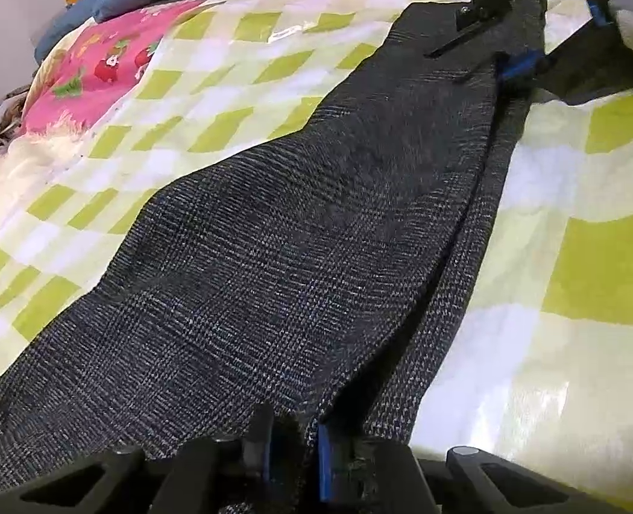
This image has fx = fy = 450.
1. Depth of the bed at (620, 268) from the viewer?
It's about 12.6 cm away.
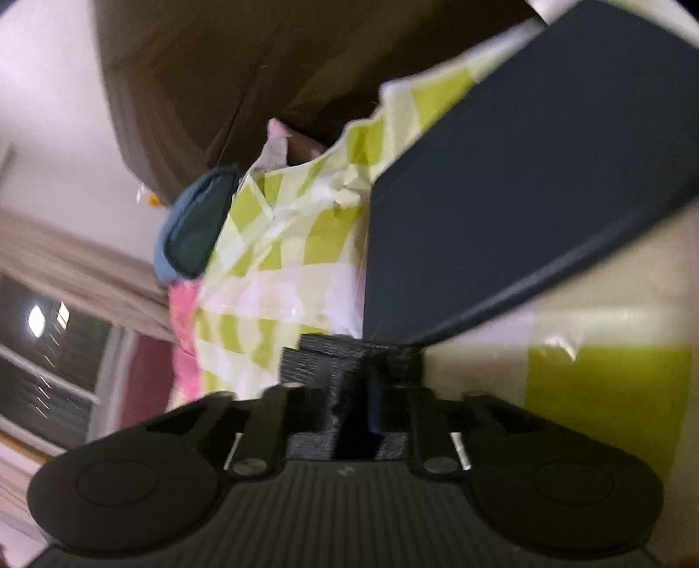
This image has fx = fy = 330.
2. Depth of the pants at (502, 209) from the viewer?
It's about 12.4 cm away.
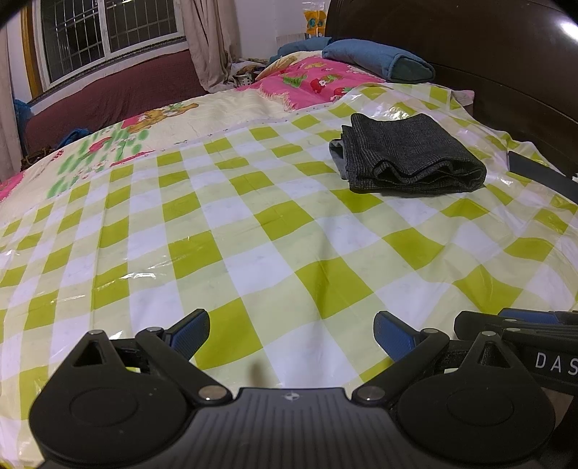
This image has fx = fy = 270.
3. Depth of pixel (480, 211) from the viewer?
It's about 28.7 cm away.
